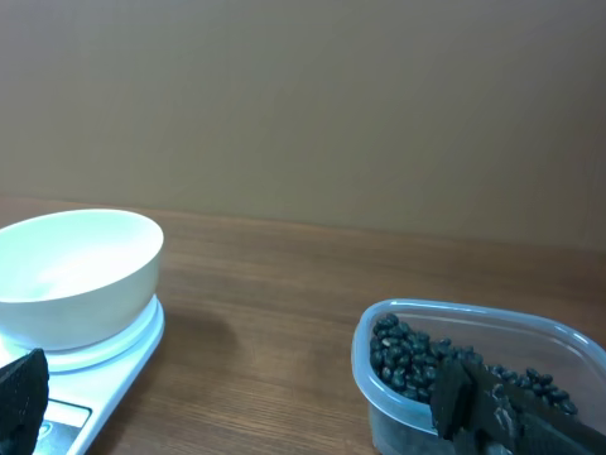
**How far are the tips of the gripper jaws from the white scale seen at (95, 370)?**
26.9 cm

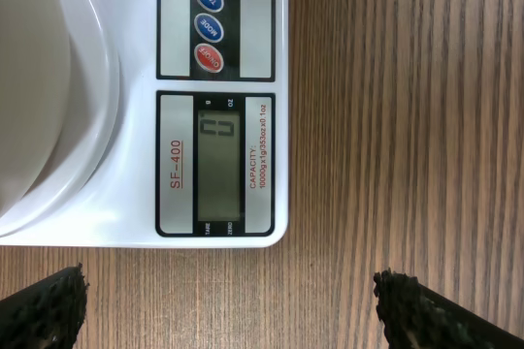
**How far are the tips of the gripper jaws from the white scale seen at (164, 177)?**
6.9 cm

